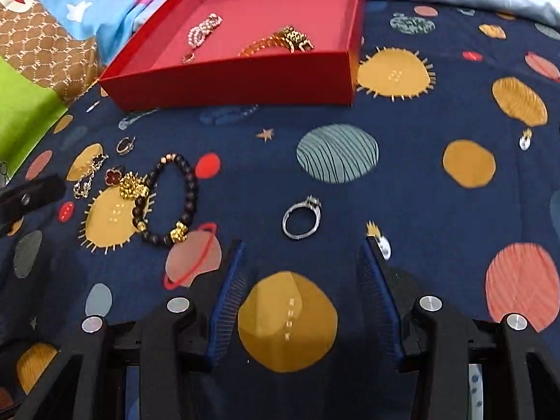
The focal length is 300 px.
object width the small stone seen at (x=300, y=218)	0.024 m.
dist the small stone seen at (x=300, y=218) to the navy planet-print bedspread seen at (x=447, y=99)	0.139 m.
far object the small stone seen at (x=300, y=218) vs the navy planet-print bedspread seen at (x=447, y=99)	The navy planet-print bedspread.
